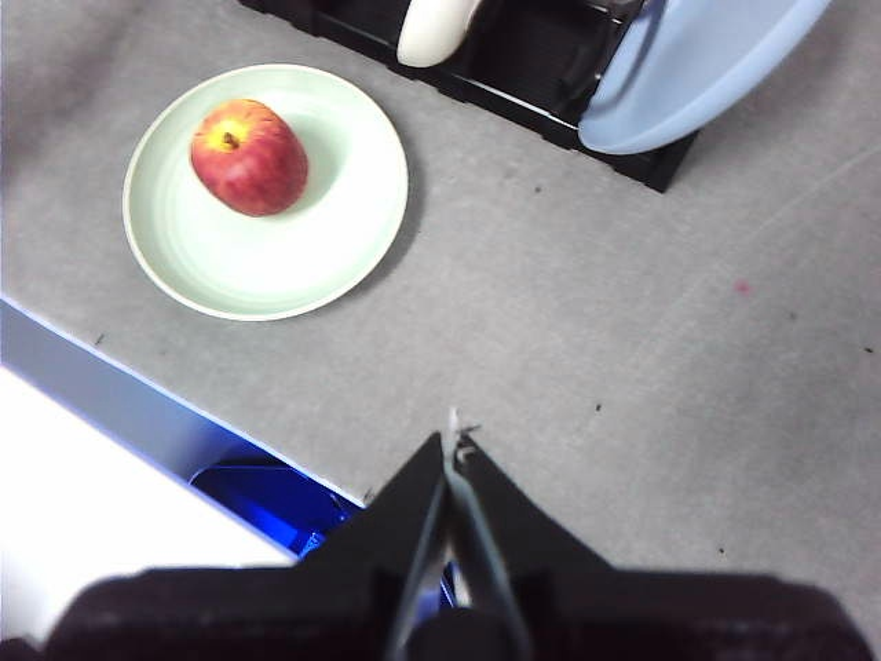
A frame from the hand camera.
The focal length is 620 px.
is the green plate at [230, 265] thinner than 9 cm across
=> no
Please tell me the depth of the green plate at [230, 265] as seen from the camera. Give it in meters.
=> approx. 0.449 m
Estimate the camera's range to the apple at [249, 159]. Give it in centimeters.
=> approx. 39.6 cm
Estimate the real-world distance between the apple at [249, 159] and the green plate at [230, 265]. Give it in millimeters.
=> approx. 87 mm
